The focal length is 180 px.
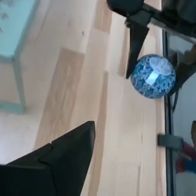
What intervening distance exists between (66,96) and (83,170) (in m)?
0.27

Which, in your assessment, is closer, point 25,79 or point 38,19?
point 25,79

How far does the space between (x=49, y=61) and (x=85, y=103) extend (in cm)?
10.9

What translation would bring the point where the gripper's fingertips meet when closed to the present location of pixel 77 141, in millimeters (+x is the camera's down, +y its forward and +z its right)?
(-1, -24, -38)

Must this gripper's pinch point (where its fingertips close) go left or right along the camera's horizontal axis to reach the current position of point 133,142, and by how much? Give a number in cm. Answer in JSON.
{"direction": "right", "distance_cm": 4.2}

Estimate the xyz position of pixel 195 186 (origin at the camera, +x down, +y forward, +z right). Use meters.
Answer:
(0.668, 1.205, 0.729)

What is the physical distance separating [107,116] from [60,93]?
0.10 m

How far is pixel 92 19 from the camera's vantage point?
451 millimetres

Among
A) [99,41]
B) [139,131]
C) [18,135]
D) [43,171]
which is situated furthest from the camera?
[99,41]

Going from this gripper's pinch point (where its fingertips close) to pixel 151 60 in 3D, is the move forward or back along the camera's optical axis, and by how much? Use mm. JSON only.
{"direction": "forward", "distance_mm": 127}

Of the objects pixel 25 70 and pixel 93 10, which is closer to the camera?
pixel 25 70

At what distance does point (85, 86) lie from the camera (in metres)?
0.37

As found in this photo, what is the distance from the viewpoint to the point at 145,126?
371 millimetres

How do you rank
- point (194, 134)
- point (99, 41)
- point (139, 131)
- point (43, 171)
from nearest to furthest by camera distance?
1. point (43, 171)
2. point (194, 134)
3. point (139, 131)
4. point (99, 41)

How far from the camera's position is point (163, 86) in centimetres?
22.7

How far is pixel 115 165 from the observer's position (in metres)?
0.32

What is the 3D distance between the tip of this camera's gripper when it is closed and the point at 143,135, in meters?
0.27

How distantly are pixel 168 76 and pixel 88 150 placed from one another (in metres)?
0.17

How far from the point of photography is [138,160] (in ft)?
1.10

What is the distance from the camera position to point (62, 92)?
1.142 feet

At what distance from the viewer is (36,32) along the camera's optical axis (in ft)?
1.27

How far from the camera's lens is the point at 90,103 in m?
0.35

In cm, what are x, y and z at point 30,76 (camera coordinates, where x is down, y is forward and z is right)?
(-3.8, 34.3, -12.0)

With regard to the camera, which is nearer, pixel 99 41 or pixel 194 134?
pixel 194 134

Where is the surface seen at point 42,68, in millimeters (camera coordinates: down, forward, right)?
(-55, 356, -102)

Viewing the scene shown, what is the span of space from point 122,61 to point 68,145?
0.37 m

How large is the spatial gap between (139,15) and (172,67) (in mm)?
82
